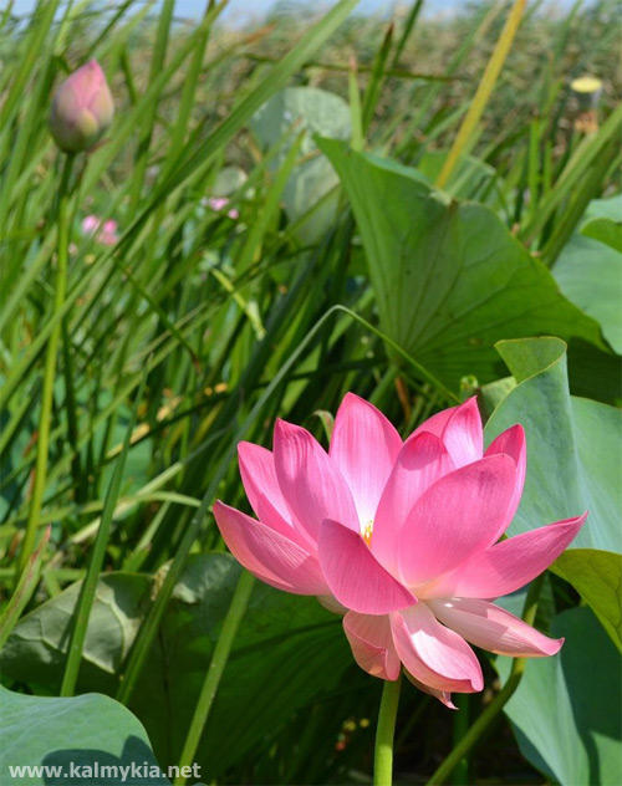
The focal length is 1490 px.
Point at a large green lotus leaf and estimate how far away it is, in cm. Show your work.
Location: (449, 271)
Opposite edges: (320, 144), (603, 348)
Size in the image = √((603 − 320)² + (348 − 144)²) = 349 px
Actual size ≈ 31.1 cm
Distance = focal length × actual size / size in the image = 1490 × 31.1 / 349 = 132.8 cm
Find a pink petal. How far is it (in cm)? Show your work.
Location: (506, 564)
Opposite edges: (422, 596), (586, 516)
Size in the image = √((586 − 422)² + (596 − 516)²) = 182 px
Actual size ≈ 10.0 cm
Distance = focal length × actual size / size in the image = 1490 × 10.0 / 182 = 81.9 cm
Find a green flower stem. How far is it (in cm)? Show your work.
Location: (49, 372)
Opposite edges: (19, 573), (71, 156)
Size in the image = √((71 − 19)² + (573 − 156)²) = 420 px
Actual size ≈ 32.8 cm
Distance = focal length × actual size / size in the image = 1490 × 32.8 / 420 = 116.4 cm
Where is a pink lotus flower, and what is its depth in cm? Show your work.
Location: (398, 537)
Opposite edges: (239, 455), (560, 639)
Size in the image = √((560 − 239)² + (639 − 455)²) = 370 px
Actual size ≈ 20.5 cm
Distance = focal length × actual size / size in the image = 1490 × 20.5 / 370 = 82.6 cm
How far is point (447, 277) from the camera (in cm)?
131.7
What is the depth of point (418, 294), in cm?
132.7
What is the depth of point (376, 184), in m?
1.311
